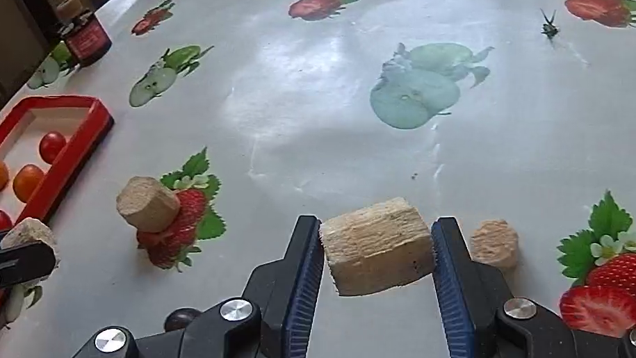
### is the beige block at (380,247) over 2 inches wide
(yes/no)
No

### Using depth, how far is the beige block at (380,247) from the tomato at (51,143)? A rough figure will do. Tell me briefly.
That's roughly 15 inches.

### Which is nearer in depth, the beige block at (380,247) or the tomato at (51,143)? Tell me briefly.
I'd say the beige block.

